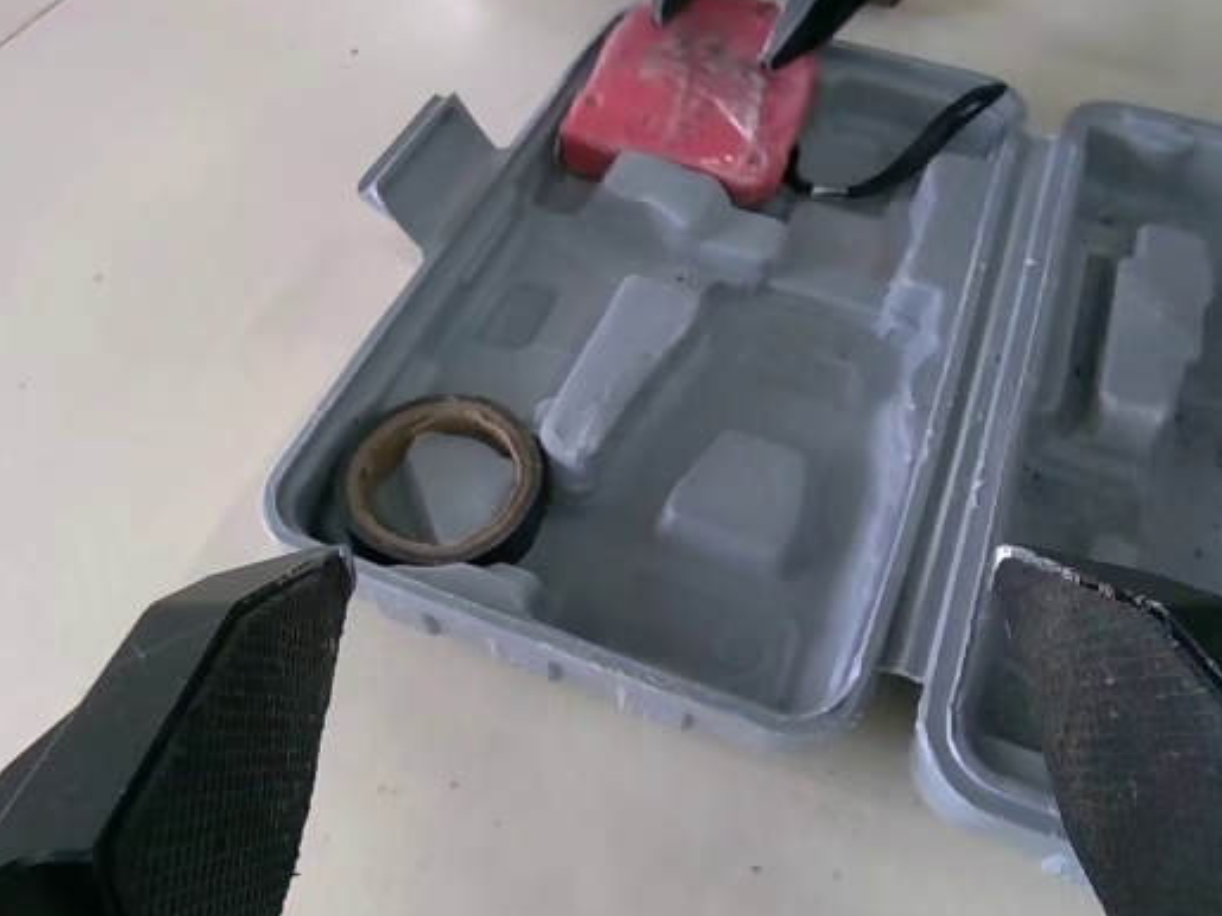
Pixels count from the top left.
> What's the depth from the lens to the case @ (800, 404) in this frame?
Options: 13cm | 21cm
21cm
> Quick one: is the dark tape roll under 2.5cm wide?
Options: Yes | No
No
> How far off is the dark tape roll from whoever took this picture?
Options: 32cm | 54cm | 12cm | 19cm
19cm
